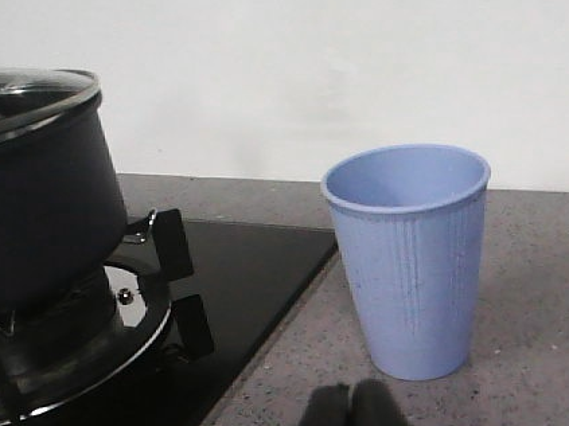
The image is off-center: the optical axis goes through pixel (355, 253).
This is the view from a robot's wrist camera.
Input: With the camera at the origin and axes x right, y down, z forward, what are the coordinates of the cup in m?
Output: (0.025, 0.004, 0.295)
